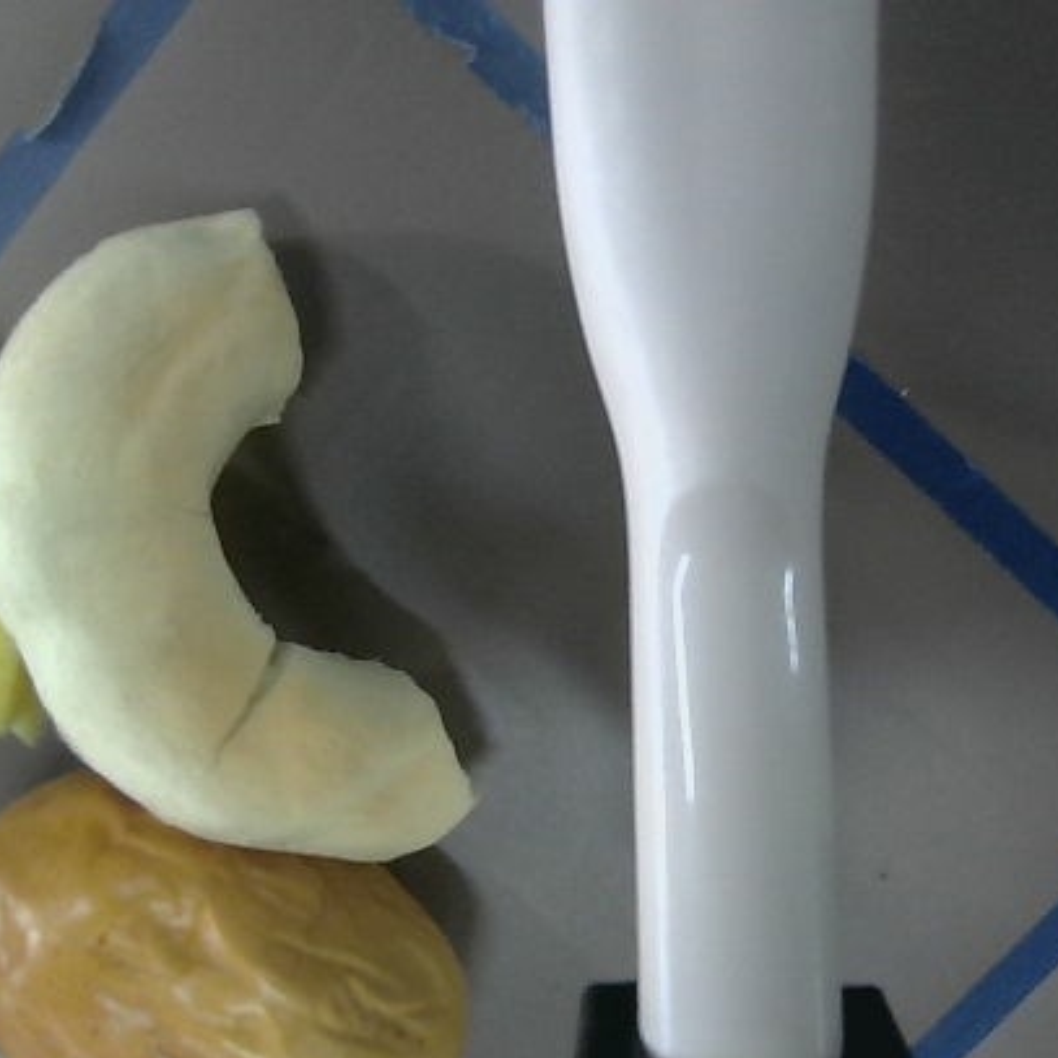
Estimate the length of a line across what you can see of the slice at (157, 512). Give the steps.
True size ~ 9.6 cm
Opposite edges: (67, 270), (284, 852)
Size in pixels = sqrt((284 - 67)**2 + (852 - 270)**2) = 621 px
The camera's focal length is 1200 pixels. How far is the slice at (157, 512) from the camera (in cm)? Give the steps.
Depth = focal length * true size / size in pixels = 1200 * 9.6 / 621 = 18.6 cm
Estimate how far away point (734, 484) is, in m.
0.13
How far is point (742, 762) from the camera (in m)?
0.13
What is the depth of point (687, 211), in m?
0.13
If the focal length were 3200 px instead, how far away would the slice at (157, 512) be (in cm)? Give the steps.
Depth = focal length * true size / size in pixels = 3200 * 9.6 / 621 = 49.5 cm
